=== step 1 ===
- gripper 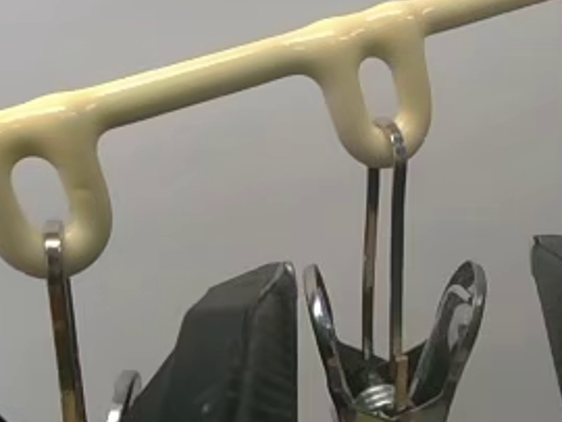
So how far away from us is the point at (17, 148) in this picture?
approximately 112 mm

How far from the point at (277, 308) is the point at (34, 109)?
approximately 42 mm

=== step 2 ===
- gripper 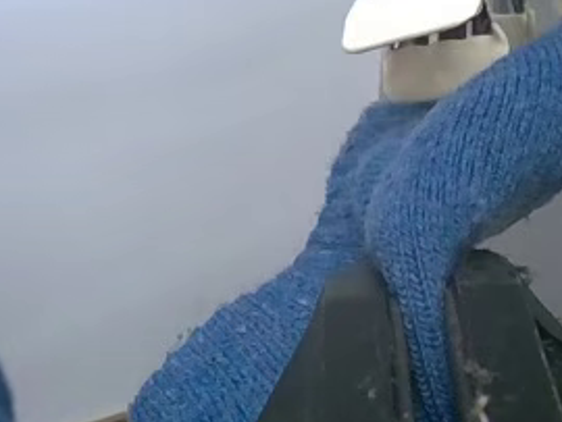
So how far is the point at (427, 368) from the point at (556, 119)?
approximately 37 mm

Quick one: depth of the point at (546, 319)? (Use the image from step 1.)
approximately 100 mm

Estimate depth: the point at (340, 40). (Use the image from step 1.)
approximately 111 mm

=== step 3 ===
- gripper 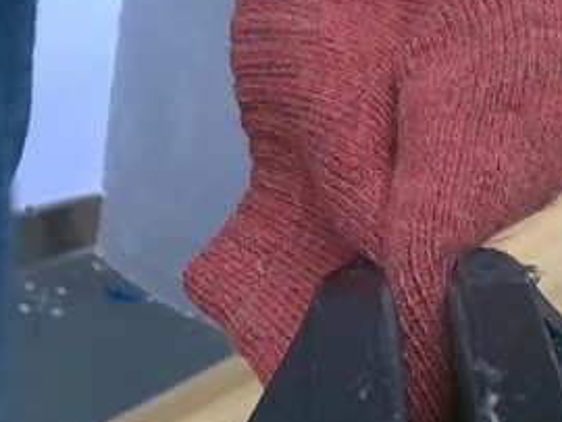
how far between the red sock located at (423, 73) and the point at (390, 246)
approximately 24 mm

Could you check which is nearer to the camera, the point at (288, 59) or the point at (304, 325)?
the point at (304, 325)

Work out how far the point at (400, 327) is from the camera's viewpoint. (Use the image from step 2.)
approximately 84 mm

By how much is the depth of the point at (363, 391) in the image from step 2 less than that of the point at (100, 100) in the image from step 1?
40 mm

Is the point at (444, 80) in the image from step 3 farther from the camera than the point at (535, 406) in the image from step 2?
yes

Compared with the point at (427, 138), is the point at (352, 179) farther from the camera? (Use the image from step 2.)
yes

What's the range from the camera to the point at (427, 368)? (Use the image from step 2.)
approximately 82 mm

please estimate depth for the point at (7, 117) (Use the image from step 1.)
approximately 110 mm

